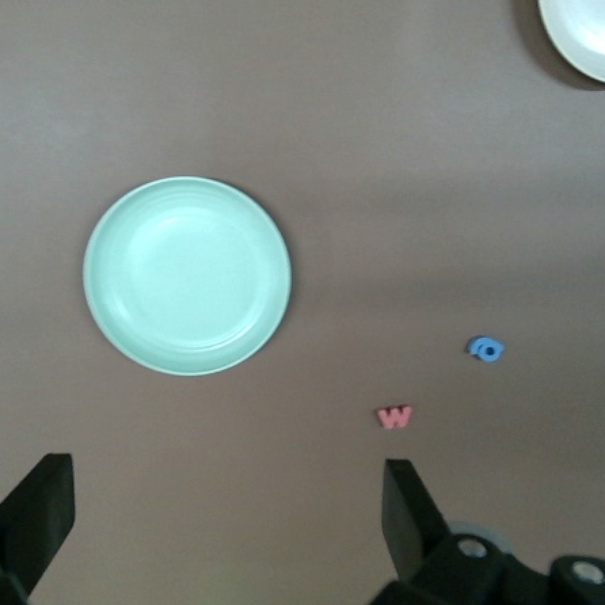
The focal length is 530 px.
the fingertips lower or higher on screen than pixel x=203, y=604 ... Higher.
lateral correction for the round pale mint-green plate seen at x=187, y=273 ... Left.
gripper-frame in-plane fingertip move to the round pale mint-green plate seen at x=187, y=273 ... 6.7 cm to the left / 4.1 cm up.
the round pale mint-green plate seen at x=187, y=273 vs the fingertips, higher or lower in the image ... Higher.
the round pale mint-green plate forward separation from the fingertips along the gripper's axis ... 37.8 cm.
